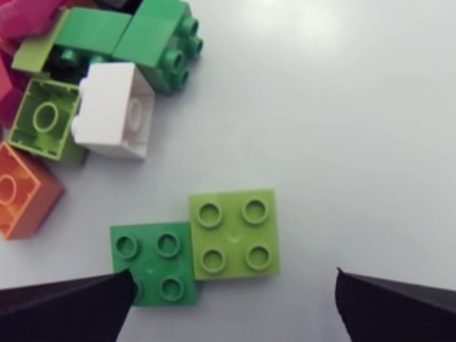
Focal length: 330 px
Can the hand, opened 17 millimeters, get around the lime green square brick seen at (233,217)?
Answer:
no
